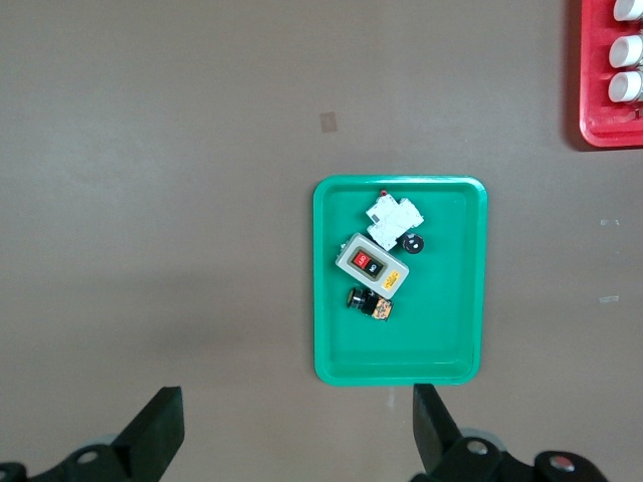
### What depth would a depth sensor at the camera report for pixel column 455, row 17? Answer in cm.
about 57.5 cm

### Please determine how far apart the green tray located at column 332, row 342 and pixel column 269, row 59 are. Answer in cm.
about 45.0 cm

### For the log: distance between pixel column 389, row 376 and pixel column 626, row 385? Answer in cm.
about 40.2 cm

### Would you say the green tray located at column 332, row 342 sits under 200 cm away from the camera?
yes

### Compute the depth of pixel column 626, row 385 in camera coordinates. Answer in cm.
about 64.5 cm

### Does pixel column 341, row 125 fall at a range of less than 80 cm from the camera?
yes

### is the camera less than 100 cm away from pixel column 269, row 59
yes

### Give me the range from the camera to pixel column 316, row 244. Answer in cm.
about 58.9 cm

